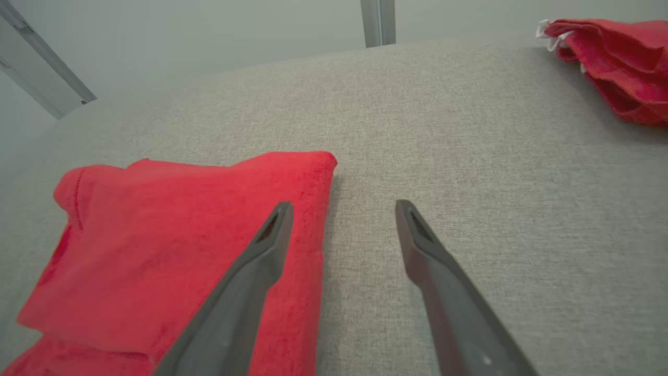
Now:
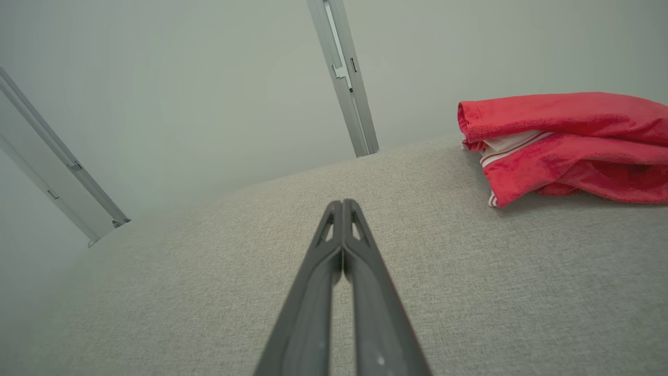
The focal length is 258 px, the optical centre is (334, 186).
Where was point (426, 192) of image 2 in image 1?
[464, 98]
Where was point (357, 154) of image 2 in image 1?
[367, 44]
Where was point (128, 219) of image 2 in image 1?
[95, 97]
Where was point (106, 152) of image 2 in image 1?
[59, 12]
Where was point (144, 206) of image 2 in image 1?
[113, 85]
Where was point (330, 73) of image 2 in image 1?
out of view
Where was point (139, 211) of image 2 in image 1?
[108, 91]
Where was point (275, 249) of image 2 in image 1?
[261, 149]
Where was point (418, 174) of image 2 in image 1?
[456, 73]
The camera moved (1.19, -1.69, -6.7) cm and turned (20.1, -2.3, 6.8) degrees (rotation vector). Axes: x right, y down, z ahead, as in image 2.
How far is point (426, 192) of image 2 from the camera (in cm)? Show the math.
Match in image 1: (464, 98)
Lens distortion: small
With the camera's turn undone = (464, 98) rotated by (-20.1, 2.3, -6.8) degrees = (463, 176)
Shift in x = 463 − 426 = 37 px
Pixels from centre = 463 − 334 = 129 px
Depth = (focal length × move right − pixels from centre × move ahead) / shift = (258 × 1.19 − 129 × (-6.7)) / 37 = (307.02 − (-864.3)) / 37 = 1171.32 / 37 = 31.7 cm
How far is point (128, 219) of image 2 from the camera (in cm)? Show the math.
Match in image 1: (95, 97)
Lens distortion: too large to triangulate
Estimated depth ≈ 102.9 cm
